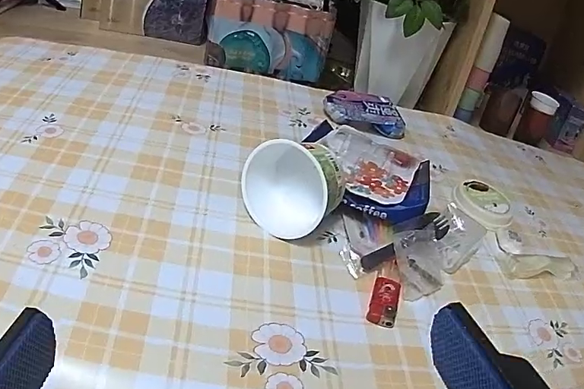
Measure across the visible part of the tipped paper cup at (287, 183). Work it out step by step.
Real size ≈ 8.8 cm
Edge pixels: (251, 152), (326, 217)
Size in the image = √((326 - 251)² + (217 - 152)²) = 99 px
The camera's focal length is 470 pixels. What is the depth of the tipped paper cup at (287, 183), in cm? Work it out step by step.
Depth = focal length × real size / size in the image = 470 × 8.8 / 99 = 41.8 cm
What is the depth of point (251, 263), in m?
0.380
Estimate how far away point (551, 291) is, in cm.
41.8
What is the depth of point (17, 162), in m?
0.425
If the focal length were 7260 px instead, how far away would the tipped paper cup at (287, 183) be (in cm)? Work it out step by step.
Depth = focal length × real size / size in the image = 7260 × 8.8 / 99 = 645.3 cm
